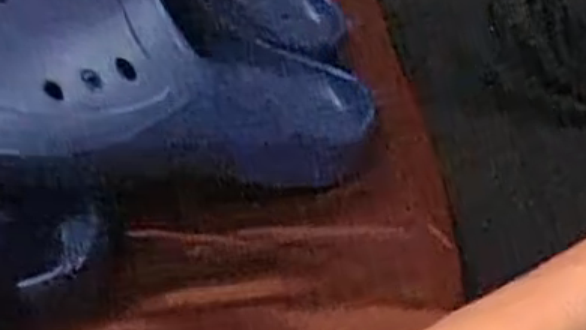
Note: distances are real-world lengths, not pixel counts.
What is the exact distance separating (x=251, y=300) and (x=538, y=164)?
0.855 feet

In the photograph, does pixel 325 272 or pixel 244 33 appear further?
pixel 244 33

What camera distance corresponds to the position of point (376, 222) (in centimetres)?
59.1

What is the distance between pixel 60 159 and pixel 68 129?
0.02 metres

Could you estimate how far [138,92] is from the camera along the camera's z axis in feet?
1.76

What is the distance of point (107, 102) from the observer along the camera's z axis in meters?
0.53

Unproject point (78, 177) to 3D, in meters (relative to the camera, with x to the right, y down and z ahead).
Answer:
(-0.121, 0.008, 0.553)

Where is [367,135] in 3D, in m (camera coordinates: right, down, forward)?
(0.051, -0.020, 0.632)

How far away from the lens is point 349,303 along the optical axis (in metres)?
0.54

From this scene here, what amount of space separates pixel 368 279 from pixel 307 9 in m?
0.23

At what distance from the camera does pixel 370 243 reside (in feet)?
1.89

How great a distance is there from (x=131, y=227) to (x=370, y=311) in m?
0.16

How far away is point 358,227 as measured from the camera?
1.923ft

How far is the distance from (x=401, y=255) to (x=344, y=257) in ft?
0.12

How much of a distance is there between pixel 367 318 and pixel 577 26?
0.31 m

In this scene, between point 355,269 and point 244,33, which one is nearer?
point 355,269

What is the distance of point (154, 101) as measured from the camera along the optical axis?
539 mm

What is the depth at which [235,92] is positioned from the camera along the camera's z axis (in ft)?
1.89

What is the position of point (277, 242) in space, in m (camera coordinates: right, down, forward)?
(-0.009, 0.049, 0.590)

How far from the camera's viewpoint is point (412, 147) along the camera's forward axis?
0.64 meters
